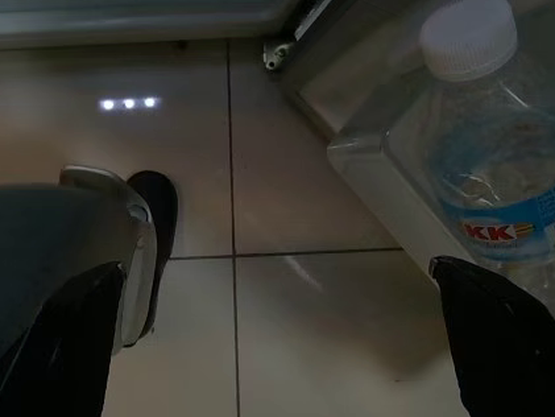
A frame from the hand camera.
### What's the range from the camera to pixel (245, 193), in cm? Round it. Tell me briefly.
Approximately 61cm.

### Using depth, how far is pixel (66, 285) from pixel (443, 56), in cm? Round it. Tell me briefly.
15cm

### Need to know how much deeper pixel (40, 112) is than pixel (66, 285). In cm, please. Round it. Tell me briefly.
Pixel (40, 112) sits 48cm further back.

### what is distance of pixel (248, 180) to the camera
In cm, please. Round it. Tell me briefly.
I'd estimate 61cm.

### Which one is farther, camera-wise: pixel (19, 5) or pixel (443, 56)? Tell me briefly.
Farther: pixel (19, 5)

### Give the depth of pixel (178, 230) relative to the camera. In cm, please. Round it. Tell me briefly.
61cm, roughly.

### Using depth, how far is pixel (248, 180) from pixel (40, 112), in cm? Round it. Tell me briefly.
About 25cm apart.

